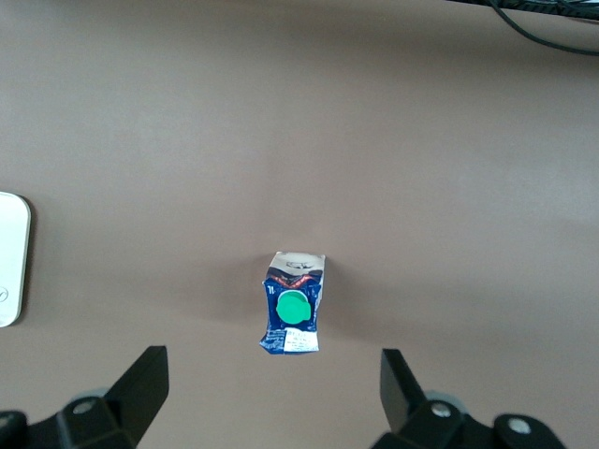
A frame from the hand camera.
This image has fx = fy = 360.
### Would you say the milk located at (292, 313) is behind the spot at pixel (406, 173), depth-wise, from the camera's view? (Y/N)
N

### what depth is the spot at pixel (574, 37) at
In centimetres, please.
From the viewpoint of this photo, the spot at pixel (574, 37) is 50.5 centimetres away.

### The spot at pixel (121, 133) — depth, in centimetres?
Relative to the camera, the spot at pixel (121, 133) sits at a depth of 55.6 centimetres.

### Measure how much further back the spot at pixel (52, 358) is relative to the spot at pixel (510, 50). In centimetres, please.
The front-to-back separation from the spot at pixel (510, 50) back to the spot at pixel (52, 358) is 8.6 centimetres.

